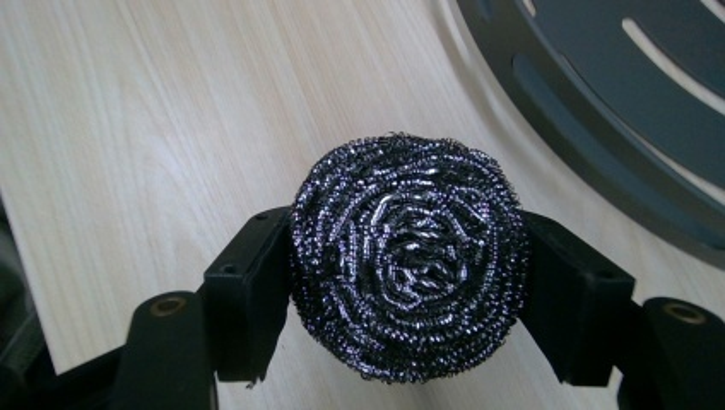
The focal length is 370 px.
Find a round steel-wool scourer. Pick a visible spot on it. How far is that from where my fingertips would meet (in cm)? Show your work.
Where the fingertips would meet: at (391, 226), depth ≈ 11.2 cm
Round steel-wool scourer: at (411, 240), depth ≈ 7.9 cm
Forward = object depth - fingertip depth = 7.9 - 11.2 = -3.3 cm
Right of the fingertips ≈ 0.2 cm
Down from the fingertips ≈ 0.1 cm
Distance = sqrt(forward^2 + right^2 + down^2) = sqrt((-3.3)^2 + 0.2^2 + 0.1^2) = 3.3 cm
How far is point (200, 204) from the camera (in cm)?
17.0
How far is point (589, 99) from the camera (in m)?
0.136
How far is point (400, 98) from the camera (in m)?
0.176
